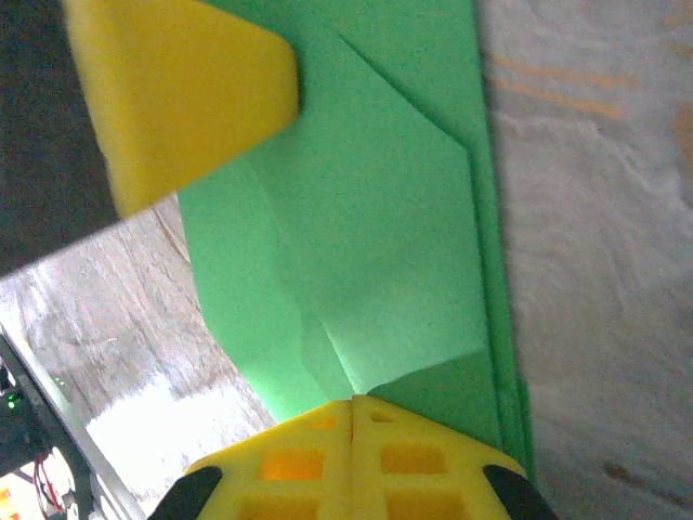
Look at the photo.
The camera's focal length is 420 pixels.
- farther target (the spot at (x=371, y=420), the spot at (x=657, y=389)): The spot at (x=371, y=420).
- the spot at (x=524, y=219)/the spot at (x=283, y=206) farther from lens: The spot at (x=283, y=206).
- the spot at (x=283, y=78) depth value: 0.078 m.
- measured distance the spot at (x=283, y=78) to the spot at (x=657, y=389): 0.077 m.
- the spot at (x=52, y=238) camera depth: 0.063 m.
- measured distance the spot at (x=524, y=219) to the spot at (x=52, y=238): 0.070 m.
